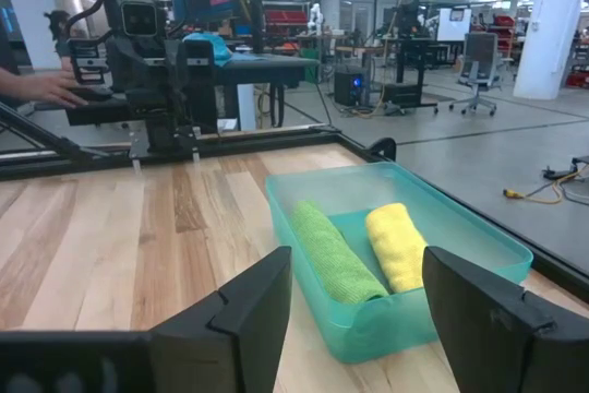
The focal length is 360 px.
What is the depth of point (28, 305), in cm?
32.9
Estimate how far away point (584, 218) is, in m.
2.332
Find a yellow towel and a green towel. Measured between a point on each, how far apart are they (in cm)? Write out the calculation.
Yellow towel: at (399, 245), depth ≈ 36.7 cm
Green towel: at (352, 285), depth ≈ 28.3 cm
Difference in the image plane ≈ 5.9 cm
Depth difference = 36.7 − 28.3 = 8.4 cm
Distance = √(difference in the image plane² + depth difference²) = √(5.9² + 8.4²) = 10.3 cm
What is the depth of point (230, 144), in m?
0.752
